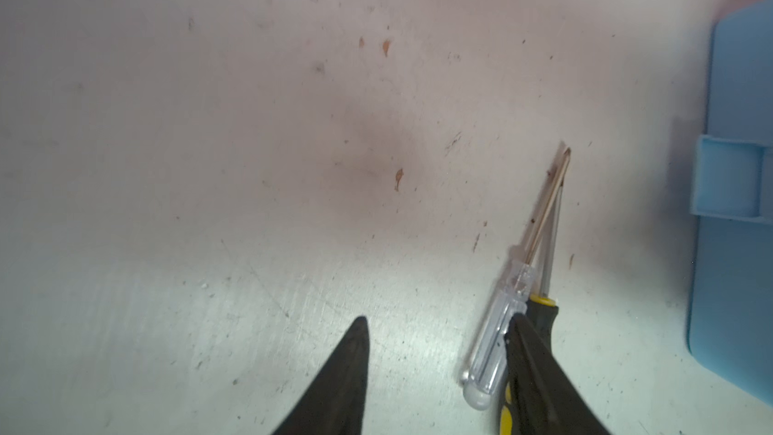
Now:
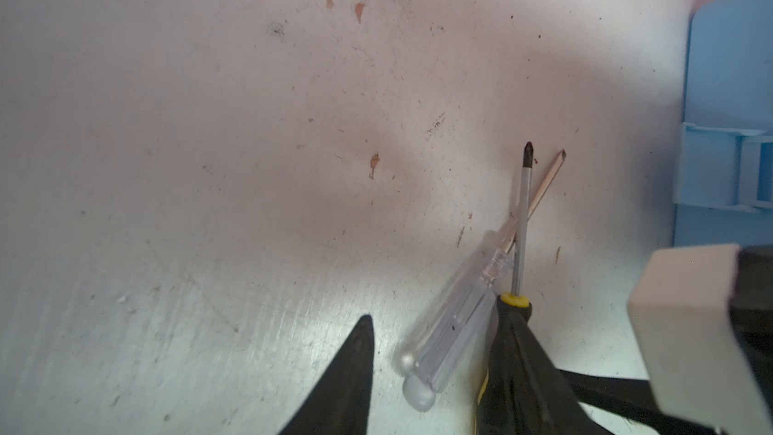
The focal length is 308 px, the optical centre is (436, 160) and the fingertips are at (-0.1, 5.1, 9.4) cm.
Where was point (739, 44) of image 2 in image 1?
[762, 55]
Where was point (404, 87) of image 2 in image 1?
[425, 110]
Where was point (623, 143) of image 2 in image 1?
[639, 155]
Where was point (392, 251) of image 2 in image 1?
[415, 254]
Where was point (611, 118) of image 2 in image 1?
[626, 131]
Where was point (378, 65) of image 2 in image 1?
[402, 93]
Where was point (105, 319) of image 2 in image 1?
[192, 300]
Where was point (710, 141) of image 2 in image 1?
[728, 153]
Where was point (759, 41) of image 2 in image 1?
out of view
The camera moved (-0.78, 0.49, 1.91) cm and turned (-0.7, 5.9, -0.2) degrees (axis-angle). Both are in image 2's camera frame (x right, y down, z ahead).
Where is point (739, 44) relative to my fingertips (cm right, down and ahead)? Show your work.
Same point in image 1: (762, 55)
Lens distortion: small
Corrected for the turn = (762, 55) rotated by (0.7, -5.9, 0.2) degrees = (703, 62)
Shift in x = 703 - 739 = -36 px
Pixels from centre = 703 - 436 = 267 px
Depth = (focal length × move right - pixels from centre × move ahead) / shift = (308 × (-0.78) - 267 × 1.91) / (-36) = (-240.24 - 509.97) / (-36) = -750.21 / (-36) = 20.8 cm
Right of the camera ≈ 20.6 cm
Down from the camera ≈ -7.4 cm
Offset = (right, down, depth) - fingertips = (20.6, -7.4, 20.8) - (-0.1, 5.1, 9.4) = (20.7, -12.5, 11.4) cm
Between the fingers? no
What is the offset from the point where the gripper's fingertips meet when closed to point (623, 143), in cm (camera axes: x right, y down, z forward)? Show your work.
Same point in image 1: (639, 155)
Lens distortion: small
Corrected for the turn = (639, 155) rotated by (0.7, -5.9, 0.2) degrees = (596, 152)
Shift in x = 596 - 623 = -27 px
Pixels from centre = 596 - 436 = 160 px
Depth = (focal length × move right - pixels from centre × move ahead) / shift = (308 × (-0.78) - 160 × 1.91) / (-27) = (-240.24 - 305.6) / (-27) = -545.84 / (-27) = 20.2 cm
Right of the camera = (x - centre x) × depth / focal length = (623 - 436) × 20.2 / 308 = 12.3 cm
Down from the camera = (y - centre y) × depth / focal length = (143 - 160) × 20.2 / 308 = -1.1 cm
Offset = (right, down, depth) - fingertips = (12.3, -1.1, 20.2) - (-0.1, 5.1, 9.4) = (12.4, -6.2, 10.8) cm
Between the fingers? no
